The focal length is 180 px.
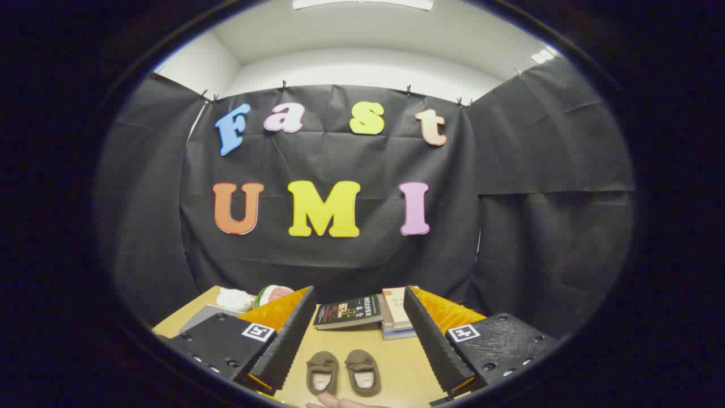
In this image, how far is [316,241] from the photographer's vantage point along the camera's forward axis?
0.860 m

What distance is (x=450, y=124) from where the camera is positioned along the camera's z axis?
1.016 m

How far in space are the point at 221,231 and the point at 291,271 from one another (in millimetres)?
493

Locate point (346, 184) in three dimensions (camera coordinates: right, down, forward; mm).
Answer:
(-106, -131, 899)

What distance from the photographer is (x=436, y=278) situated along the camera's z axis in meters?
0.919

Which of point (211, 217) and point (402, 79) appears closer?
point (211, 217)

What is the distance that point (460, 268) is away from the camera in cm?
92.9

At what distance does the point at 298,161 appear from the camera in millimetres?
872

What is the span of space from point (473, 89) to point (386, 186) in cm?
143.1

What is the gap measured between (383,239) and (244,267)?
79.2 cm

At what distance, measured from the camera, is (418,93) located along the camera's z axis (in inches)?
40.16

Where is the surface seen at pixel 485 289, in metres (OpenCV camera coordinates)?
(0.689, 0.553, 0.791)

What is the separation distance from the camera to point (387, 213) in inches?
35.92

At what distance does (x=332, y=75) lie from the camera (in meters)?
0.963

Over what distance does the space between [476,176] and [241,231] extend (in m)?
1.436

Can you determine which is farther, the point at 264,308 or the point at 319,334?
the point at 319,334

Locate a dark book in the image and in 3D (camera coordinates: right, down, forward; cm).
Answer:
(348, 311), at (-7.1, 44.8, 57.4)
